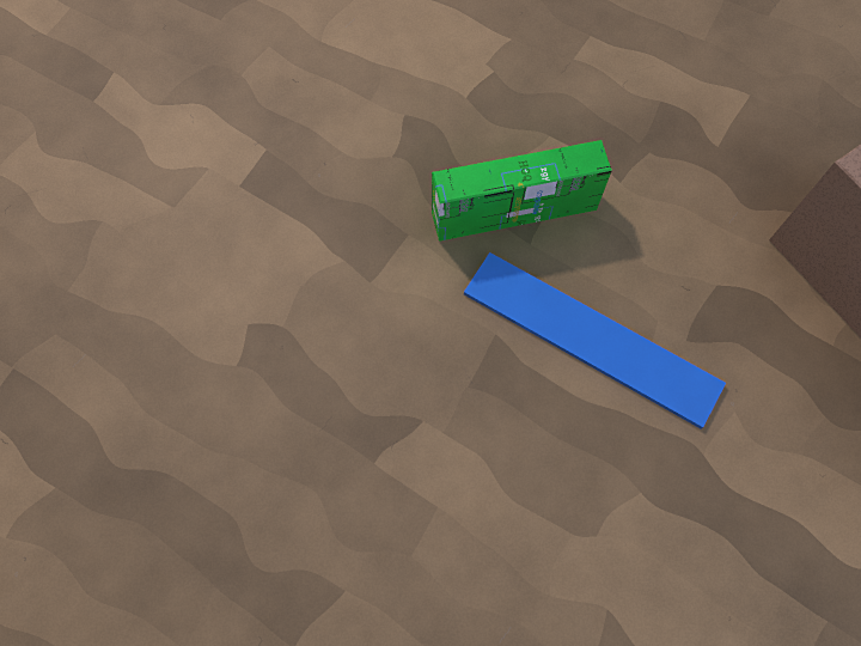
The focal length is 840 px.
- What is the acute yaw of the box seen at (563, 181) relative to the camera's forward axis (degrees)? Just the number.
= 78
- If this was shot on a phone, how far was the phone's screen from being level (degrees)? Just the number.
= 21
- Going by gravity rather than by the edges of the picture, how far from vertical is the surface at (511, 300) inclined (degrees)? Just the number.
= 90
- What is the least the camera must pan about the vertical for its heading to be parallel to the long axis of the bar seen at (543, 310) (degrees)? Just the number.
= 58
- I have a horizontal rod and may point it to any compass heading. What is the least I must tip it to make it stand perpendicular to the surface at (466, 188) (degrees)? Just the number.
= 90
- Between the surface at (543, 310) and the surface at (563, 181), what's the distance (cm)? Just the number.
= 6.4
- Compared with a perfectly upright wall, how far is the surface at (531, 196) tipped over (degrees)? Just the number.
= 0
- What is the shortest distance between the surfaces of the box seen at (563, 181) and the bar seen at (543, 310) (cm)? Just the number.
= 1.3
